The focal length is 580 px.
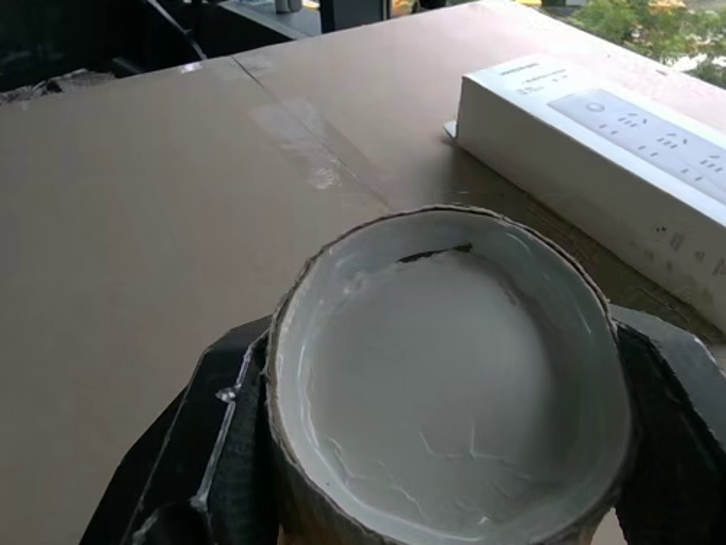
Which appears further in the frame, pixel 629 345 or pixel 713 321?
pixel 713 321

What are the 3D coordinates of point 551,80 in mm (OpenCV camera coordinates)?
(137, -139, 408)

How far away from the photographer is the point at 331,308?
0.087m

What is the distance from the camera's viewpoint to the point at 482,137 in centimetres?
42.9

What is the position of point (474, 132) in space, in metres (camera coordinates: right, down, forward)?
(0.085, -0.107, 0.435)

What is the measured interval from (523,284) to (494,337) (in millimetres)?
10

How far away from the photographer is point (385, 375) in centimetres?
8.2

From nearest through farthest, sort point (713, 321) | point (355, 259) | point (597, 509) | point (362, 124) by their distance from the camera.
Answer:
point (597, 509) < point (355, 259) < point (713, 321) < point (362, 124)

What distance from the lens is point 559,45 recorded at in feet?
2.044

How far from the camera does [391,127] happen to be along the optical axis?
486mm

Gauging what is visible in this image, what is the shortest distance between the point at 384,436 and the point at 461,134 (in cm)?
40.2

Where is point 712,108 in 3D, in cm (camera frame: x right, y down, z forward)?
(30.8, -14.4, 48.8)

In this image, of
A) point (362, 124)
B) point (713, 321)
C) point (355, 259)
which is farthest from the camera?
point (362, 124)

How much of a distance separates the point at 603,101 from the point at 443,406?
1.196 feet

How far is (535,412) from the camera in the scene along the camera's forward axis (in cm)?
8.0

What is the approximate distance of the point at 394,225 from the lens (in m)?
0.090

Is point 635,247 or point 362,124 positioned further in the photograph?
point 362,124

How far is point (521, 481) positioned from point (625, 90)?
39.0cm

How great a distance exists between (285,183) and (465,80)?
0.506ft

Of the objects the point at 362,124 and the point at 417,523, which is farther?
the point at 362,124

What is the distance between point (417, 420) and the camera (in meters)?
0.079

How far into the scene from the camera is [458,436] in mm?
78
